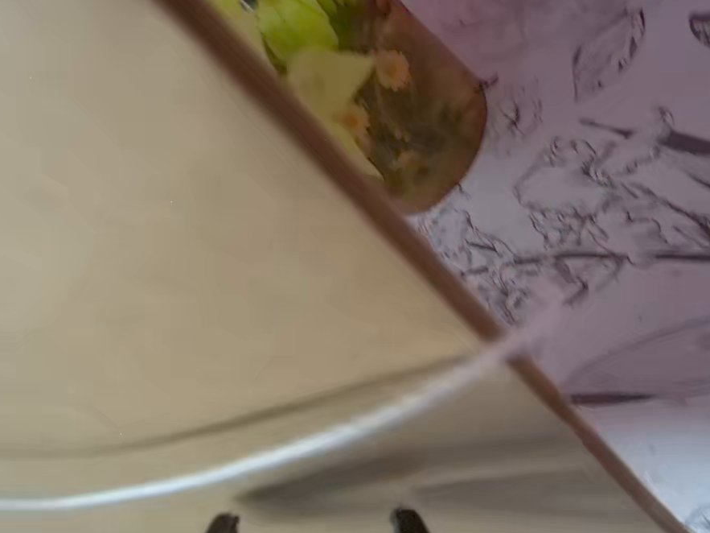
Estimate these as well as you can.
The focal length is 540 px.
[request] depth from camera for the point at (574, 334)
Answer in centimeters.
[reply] Approx. 36.5 centimeters.
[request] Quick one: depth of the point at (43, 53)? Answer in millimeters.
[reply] Approx. 38 millimeters.
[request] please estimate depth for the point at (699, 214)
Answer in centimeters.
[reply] Approx. 33.1 centimeters.
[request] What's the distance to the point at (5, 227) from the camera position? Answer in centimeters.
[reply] Approx. 4.9 centimeters.
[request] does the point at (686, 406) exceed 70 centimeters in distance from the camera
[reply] No.
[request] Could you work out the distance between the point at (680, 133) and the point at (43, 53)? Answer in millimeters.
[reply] Approx. 388 millimeters.
